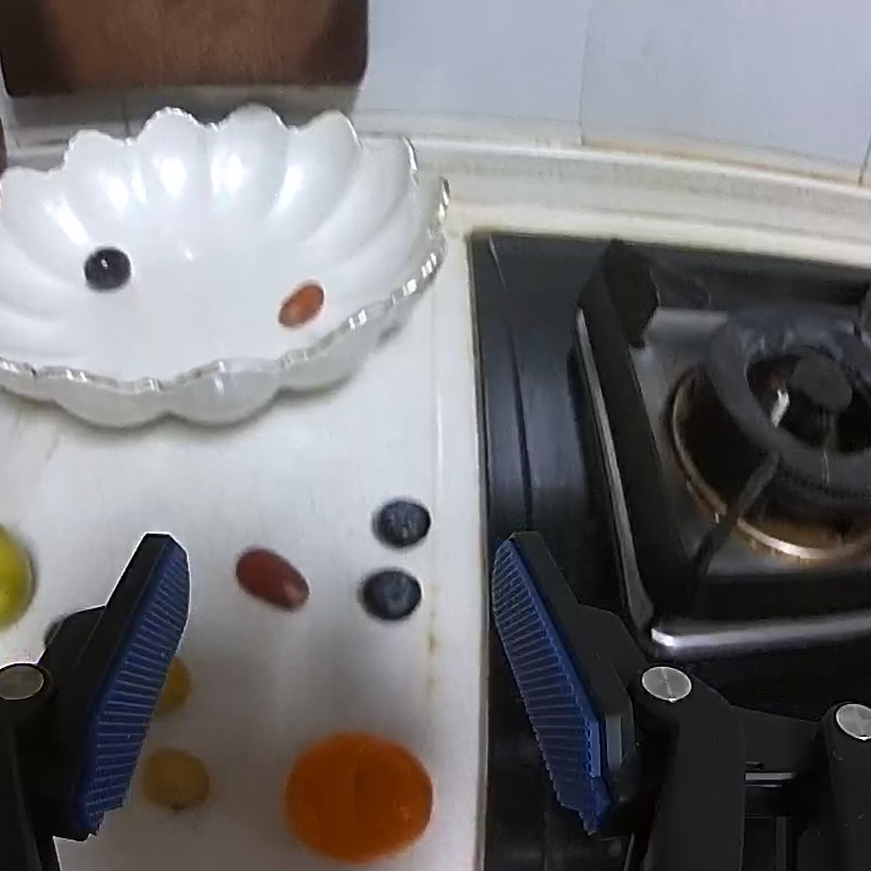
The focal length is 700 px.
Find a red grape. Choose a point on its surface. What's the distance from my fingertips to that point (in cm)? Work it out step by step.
Where the fingertips would meet: pixel (346, 551), depth ≈ 12.9 cm
Red grape: pixel (271, 577), depth ≈ 25.3 cm
Ahead = object depth − fingertip depth = 25.3 − 12.9 = 12.4 cm
Right of the fingertips ≈ -2.7 cm
Down from the fingertips ≈ 4.5 cm
Total distance = √(ahead² + right² + down²) = √(12.4² + (-2.7)² + 4.5²) = 13.5 cm
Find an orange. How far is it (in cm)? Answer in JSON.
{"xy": [358, 795], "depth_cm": 17.1}
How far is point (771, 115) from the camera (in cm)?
42.1
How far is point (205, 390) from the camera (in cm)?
26.7
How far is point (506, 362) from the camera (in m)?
0.354
